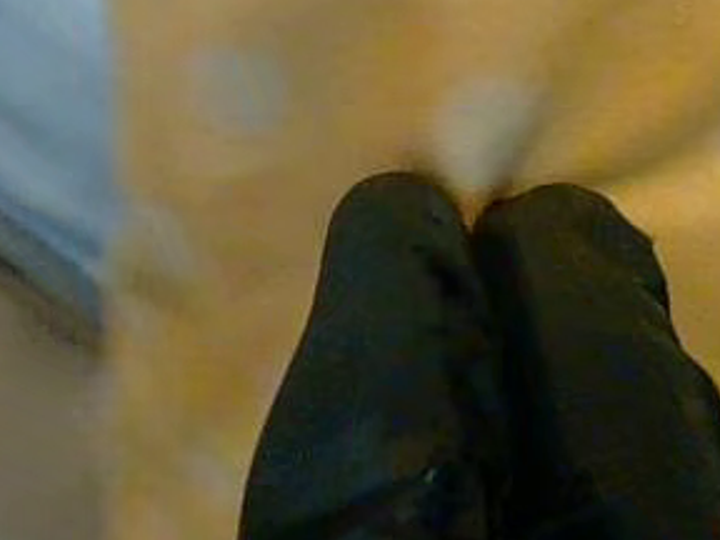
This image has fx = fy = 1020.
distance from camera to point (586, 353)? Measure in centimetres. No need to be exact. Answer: The depth is 7 centimetres.
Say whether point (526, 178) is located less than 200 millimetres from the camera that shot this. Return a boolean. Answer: true
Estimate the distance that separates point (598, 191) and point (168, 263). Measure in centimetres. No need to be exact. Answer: Roughly 5 centimetres.
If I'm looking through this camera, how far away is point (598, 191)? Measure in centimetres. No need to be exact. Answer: The camera is 10 centimetres from point (598, 191).
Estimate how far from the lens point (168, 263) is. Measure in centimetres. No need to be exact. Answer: Point (168, 263) sits about 12 centimetres away.
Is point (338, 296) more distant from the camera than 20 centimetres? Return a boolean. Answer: false
